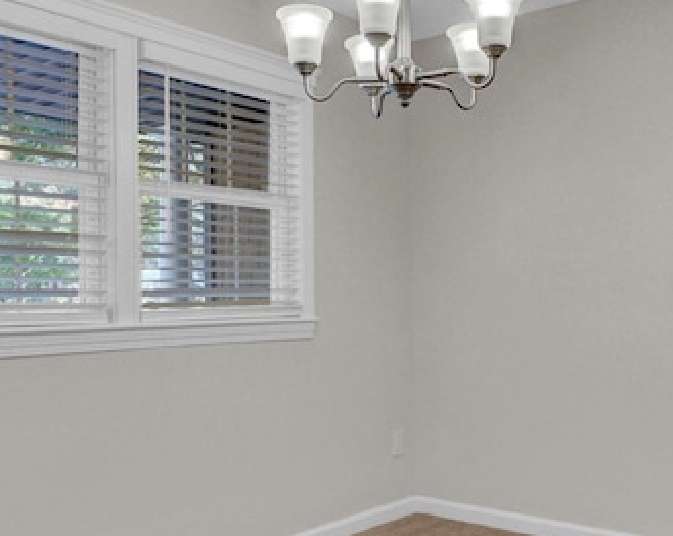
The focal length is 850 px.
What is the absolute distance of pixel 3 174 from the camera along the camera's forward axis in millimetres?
2814

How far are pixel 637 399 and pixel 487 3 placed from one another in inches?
83.2

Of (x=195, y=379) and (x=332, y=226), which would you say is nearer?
(x=195, y=379)

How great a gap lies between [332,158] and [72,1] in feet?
4.54

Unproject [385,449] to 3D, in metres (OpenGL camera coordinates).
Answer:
(0.25, -0.92, -4.26)

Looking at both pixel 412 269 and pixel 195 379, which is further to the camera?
pixel 412 269

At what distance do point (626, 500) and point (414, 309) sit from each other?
56.6 inches

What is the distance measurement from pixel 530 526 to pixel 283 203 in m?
1.91

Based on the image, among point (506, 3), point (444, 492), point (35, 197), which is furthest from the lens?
point (444, 492)

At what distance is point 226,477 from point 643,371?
6.03 feet

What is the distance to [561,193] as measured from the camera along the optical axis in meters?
3.88

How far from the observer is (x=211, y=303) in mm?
3566

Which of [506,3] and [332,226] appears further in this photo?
[332,226]

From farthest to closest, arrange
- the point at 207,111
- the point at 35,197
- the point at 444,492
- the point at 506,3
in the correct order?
the point at 444,492, the point at 207,111, the point at 35,197, the point at 506,3

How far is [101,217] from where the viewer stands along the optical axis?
3139 mm

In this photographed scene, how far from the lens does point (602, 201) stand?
3.74 metres

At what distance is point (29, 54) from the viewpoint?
9.71 ft

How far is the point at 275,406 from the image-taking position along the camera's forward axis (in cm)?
370

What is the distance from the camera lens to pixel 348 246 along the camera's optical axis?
13.4ft

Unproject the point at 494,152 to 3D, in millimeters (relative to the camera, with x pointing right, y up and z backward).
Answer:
(771, 562, -4114)

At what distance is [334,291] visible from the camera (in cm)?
402

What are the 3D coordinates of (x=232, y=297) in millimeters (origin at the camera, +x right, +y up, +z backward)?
(-437, -128, -3636)

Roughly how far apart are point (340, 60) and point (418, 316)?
135 cm
